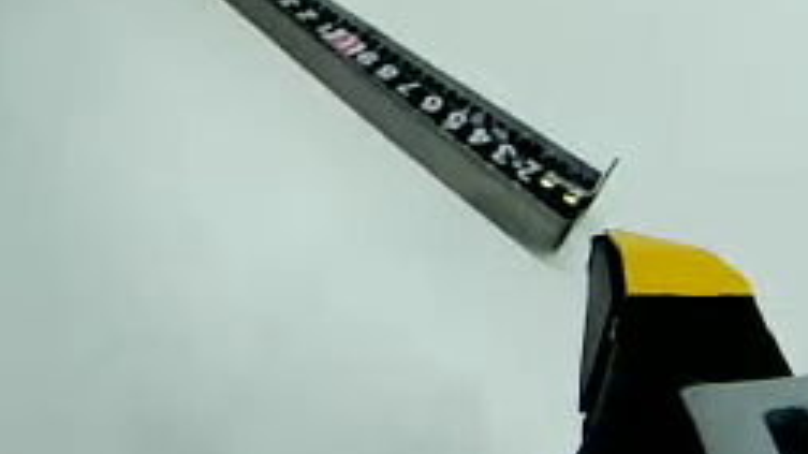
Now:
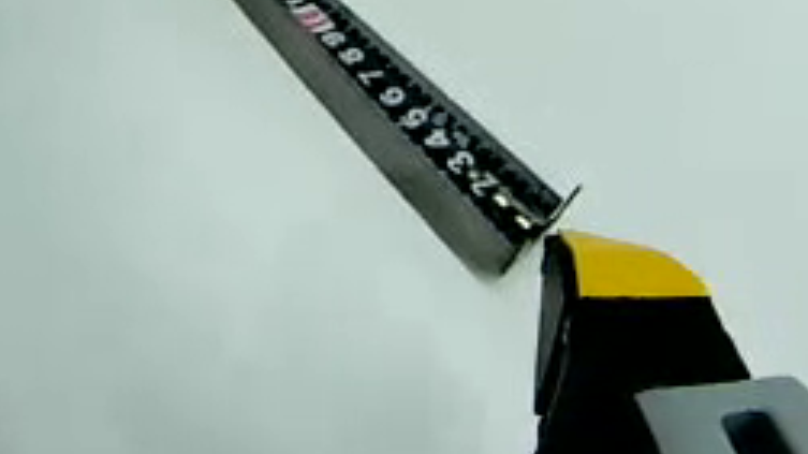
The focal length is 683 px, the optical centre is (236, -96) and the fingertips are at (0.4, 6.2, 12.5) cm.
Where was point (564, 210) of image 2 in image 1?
[605, 184]
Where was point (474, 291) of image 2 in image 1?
[532, 269]
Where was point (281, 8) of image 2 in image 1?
[312, 35]
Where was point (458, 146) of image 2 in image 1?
[499, 140]
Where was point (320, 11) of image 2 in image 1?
[349, 34]
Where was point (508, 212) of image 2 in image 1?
[554, 192]
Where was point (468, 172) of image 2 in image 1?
[512, 162]
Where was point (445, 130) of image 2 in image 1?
[485, 128]
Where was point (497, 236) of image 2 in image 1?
[547, 214]
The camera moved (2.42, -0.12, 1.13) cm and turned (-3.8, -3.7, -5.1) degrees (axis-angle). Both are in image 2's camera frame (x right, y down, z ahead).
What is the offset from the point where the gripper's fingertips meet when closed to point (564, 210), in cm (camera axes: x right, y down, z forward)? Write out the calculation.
Match in image 1: (605, 184)
Lens distortion: too large to triangulate
Estimated depth ≈ 15.8 cm
Right of the camera ≈ 9.0 cm
Down from the camera ≈ 8.4 cm
From the fingertips = (right, down, depth) - fingertips = (9.0, 8.4, 15.8) - (0.4, 6.2, 12.5) = (8.6, 2.2, 3.3) cm
Between the fingers? no
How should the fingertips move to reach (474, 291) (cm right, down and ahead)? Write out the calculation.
Match in image 1: (532, 269)
Lens distortion: too large to triangulate
Estimated depth ≈ 15.5 cm
Right of the camera ≈ 6.4 cm
Down from the camera ≈ 10.4 cm
From the fingertips = (right, down, depth) - fingertips = (6.4, 10.4, 15.5) - (0.4, 6.2, 12.5) = (6.0, 4.2, 3.0) cm
Between the fingers? no
